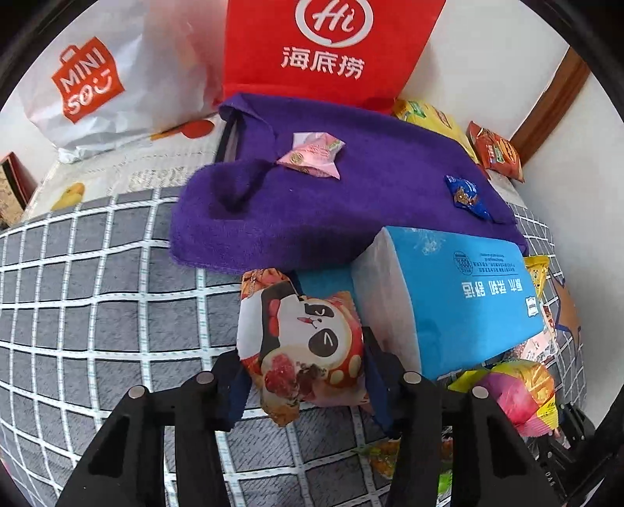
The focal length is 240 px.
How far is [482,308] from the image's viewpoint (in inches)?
4.33

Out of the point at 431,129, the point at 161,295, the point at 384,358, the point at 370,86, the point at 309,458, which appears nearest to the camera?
the point at 384,358

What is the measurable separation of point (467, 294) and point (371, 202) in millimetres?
125

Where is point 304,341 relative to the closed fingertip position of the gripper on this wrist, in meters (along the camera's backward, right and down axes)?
(0.044, -0.001, -0.008)

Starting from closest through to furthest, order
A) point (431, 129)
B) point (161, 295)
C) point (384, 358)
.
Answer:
1. point (384, 358)
2. point (161, 295)
3. point (431, 129)

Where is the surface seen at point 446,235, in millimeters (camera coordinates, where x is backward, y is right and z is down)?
(-129, 86, -22)

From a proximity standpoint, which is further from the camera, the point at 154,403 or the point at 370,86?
the point at 370,86

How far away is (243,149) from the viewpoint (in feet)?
0.670

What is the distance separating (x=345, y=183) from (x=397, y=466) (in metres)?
0.215

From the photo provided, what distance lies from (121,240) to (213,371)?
0.135 metres

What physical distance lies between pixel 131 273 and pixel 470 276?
0.716 ft

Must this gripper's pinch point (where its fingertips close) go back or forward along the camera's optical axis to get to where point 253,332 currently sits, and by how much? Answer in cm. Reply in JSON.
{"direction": "back", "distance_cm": 4.1}

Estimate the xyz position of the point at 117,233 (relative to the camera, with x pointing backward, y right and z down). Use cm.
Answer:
(-14.1, -14.7, -2.9)

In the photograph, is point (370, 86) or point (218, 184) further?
point (370, 86)

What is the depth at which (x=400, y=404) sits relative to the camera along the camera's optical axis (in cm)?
6.7

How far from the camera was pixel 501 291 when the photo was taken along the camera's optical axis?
0.389 ft

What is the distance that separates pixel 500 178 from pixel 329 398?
0.560 metres

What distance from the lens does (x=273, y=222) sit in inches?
5.25

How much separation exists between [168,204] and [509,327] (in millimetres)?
260

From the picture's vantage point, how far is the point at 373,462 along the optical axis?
10.7 centimetres

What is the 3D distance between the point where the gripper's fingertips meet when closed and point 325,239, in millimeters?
55

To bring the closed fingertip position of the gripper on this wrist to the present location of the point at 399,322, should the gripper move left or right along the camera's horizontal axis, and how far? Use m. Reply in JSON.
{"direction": "right", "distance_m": 0.046}

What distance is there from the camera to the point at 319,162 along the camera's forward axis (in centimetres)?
19.4

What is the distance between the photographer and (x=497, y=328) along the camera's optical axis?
108 millimetres

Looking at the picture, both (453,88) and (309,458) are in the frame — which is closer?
(309,458)

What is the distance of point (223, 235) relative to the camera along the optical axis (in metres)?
0.128

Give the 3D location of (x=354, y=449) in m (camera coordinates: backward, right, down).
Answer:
(-0.116, 0.029, 0.110)
